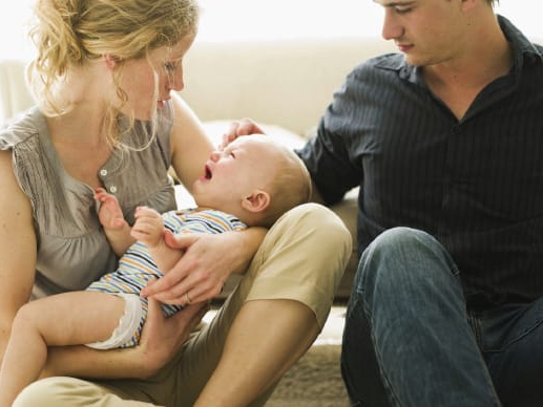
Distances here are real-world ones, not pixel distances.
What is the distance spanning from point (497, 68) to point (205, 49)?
132 cm

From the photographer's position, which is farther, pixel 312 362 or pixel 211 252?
pixel 312 362

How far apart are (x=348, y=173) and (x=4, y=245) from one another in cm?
80

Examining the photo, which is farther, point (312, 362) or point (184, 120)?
point (312, 362)

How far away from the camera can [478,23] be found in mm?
1651

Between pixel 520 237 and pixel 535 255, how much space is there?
47mm

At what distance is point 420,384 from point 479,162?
602 mm

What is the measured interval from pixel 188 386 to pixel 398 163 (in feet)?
2.05

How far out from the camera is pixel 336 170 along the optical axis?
182cm

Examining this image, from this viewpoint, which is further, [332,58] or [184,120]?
[332,58]

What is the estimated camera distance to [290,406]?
2.07 meters

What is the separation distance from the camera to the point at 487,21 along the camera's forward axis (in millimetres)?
1663

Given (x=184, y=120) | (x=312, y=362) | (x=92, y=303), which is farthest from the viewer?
(x=312, y=362)

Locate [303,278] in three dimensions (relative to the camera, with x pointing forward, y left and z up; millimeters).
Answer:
(1344, -53, -125)

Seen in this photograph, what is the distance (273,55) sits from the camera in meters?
2.75

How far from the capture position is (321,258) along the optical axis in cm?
137

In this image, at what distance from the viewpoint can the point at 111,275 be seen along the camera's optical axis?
1.43 m

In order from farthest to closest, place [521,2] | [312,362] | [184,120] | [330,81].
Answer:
1. [521,2]
2. [330,81]
3. [312,362]
4. [184,120]

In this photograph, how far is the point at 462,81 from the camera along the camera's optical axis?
65.5 inches

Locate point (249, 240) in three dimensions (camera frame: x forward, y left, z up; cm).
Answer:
(146, 4, -7)

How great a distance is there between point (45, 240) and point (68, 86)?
0.90 feet

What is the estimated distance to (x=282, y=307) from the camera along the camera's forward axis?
1.34 meters

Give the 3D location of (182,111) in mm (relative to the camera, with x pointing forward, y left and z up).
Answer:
(1657, 184, 189)
